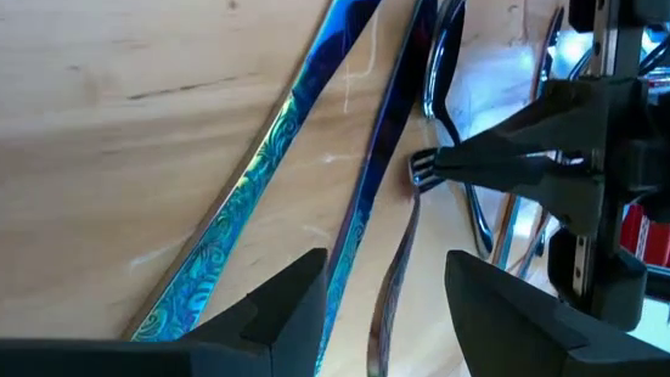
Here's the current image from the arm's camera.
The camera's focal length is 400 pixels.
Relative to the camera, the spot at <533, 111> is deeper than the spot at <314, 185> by 4.8 cm.
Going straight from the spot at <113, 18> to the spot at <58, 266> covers 6.2 cm.
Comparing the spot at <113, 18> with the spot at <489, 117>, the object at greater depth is the spot at <489, 117>.
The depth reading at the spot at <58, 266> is 9.6 cm.
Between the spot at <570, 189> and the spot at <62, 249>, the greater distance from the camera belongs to the spot at <570, 189>.
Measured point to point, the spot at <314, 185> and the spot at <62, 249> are 8.4 cm apart.
